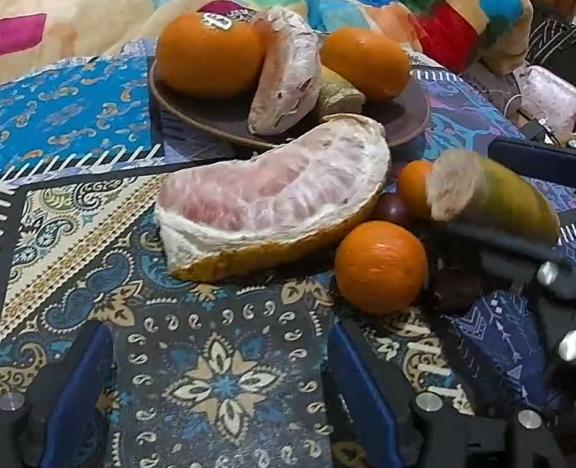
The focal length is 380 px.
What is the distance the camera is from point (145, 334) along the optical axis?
0.419 feet

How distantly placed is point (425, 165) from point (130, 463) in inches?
7.06

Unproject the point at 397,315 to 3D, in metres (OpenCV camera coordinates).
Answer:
(0.046, 0.033, 0.150)

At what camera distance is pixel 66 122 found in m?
0.207

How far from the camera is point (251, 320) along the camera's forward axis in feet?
0.457

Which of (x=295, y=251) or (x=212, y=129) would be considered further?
(x=212, y=129)

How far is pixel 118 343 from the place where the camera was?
0.122 metres

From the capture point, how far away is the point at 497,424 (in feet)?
0.235

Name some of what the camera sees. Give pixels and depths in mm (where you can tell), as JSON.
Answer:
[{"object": "long yellow-green stalk", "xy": [495, 199], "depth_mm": 117}, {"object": "dark round fruit", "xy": [395, 210], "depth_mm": 170}, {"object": "brown plate", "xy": [221, 120]}]

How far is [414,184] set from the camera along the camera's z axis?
17.2 centimetres

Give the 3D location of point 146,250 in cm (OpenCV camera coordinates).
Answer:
(-6.0, 0.7, 15.3)

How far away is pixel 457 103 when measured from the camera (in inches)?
12.03

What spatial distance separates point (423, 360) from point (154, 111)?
21.0cm

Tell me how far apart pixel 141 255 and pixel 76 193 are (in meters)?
0.058

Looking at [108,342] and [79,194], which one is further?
[79,194]

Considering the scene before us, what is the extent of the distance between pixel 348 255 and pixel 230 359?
0.183 feet

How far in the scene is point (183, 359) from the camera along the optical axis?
0.123 m

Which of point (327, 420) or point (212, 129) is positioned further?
point (212, 129)
